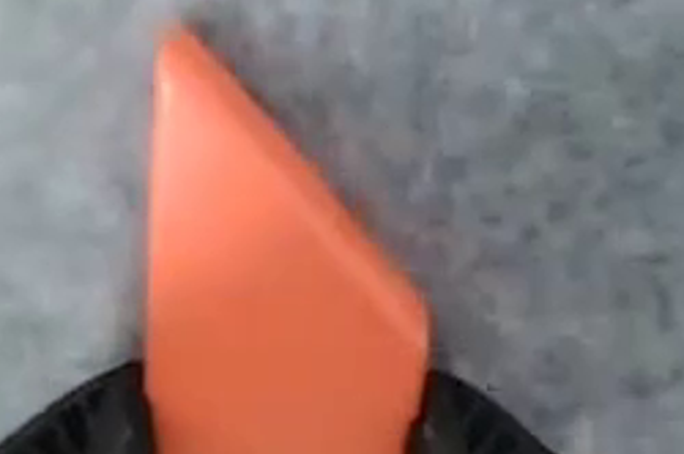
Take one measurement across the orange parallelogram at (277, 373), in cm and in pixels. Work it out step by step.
Physical size ≈ 2.6 cm
Edge pixels: (144, 369), (429, 378)
Apparent size = √((429 - 144)² + (378 - 369)²) = 285 px
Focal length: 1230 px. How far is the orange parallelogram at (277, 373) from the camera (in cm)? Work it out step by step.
Depth = focal length × physical size / apparent size = 1230 × 2.6 / 285 = 11.2 cm
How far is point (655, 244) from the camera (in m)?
0.115
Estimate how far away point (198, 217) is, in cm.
10.7
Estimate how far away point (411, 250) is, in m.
0.115
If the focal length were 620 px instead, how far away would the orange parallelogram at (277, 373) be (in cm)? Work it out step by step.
Depth = focal length × physical size / apparent size = 620 × 2.6 / 285 = 5.7 cm
